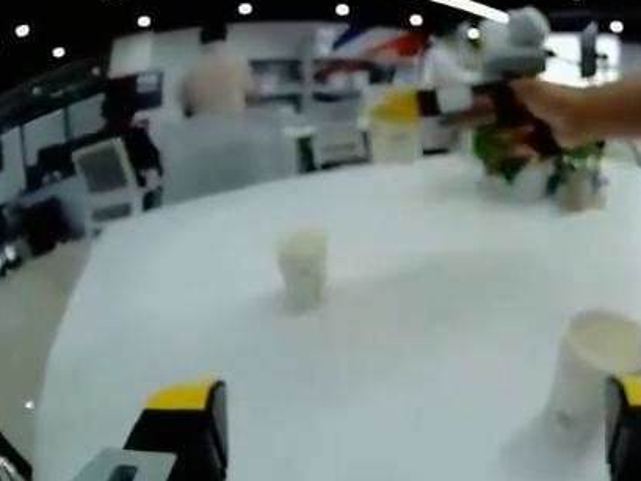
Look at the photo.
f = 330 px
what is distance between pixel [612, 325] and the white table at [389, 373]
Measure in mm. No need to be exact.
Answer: 209mm.
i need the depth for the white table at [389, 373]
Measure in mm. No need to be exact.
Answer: 305mm.
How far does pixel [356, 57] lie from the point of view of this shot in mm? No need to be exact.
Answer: 5191mm.
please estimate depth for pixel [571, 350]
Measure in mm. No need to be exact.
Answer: 163mm.
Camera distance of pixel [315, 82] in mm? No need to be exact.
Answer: 5067mm.
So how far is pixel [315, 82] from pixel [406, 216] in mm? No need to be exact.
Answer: 5049mm.
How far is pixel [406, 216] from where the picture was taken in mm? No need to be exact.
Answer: 703mm.
